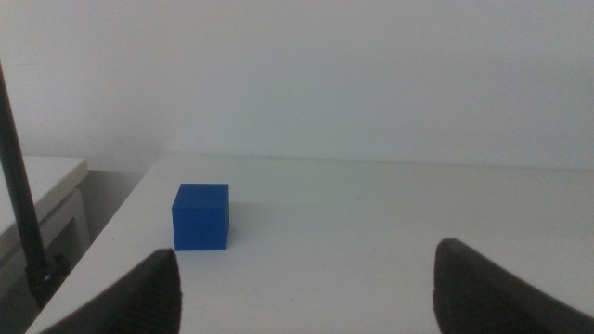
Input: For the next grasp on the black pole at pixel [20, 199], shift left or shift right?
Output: left
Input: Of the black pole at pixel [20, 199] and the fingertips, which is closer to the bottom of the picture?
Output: the fingertips
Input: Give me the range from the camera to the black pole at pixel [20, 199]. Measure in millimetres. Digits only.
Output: 441
